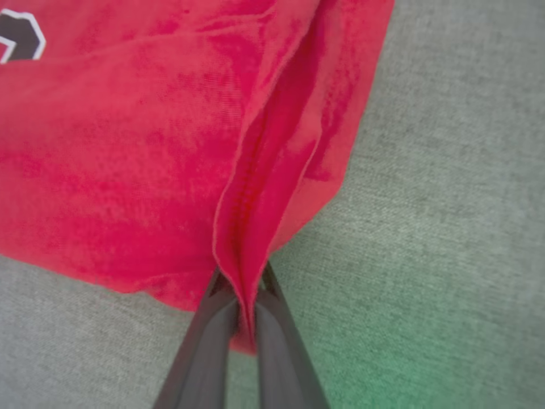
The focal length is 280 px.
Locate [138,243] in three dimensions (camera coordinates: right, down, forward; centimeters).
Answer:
(-4.8, 1.4, 9.7)

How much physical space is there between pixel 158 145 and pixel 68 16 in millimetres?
77

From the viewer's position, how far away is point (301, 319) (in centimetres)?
9.6

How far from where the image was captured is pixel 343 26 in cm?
9.5

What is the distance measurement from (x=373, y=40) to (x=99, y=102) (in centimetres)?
9.9

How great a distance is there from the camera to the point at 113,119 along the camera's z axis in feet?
0.312

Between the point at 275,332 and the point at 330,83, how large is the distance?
75 millimetres

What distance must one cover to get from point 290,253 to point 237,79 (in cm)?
6.2

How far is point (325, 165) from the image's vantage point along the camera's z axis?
93 millimetres

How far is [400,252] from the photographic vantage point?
95 millimetres

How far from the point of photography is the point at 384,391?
0.093 m

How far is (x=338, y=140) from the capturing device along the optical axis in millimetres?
94

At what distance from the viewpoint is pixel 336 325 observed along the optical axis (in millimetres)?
95

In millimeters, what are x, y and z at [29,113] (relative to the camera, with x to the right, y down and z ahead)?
(-93, -35, 97)

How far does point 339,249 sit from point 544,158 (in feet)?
0.231

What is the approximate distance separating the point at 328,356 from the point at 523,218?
75 millimetres

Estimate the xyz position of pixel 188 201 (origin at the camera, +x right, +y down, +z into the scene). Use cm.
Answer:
(-2.9, -0.1, 9.5)

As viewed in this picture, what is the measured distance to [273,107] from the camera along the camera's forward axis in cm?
9.2
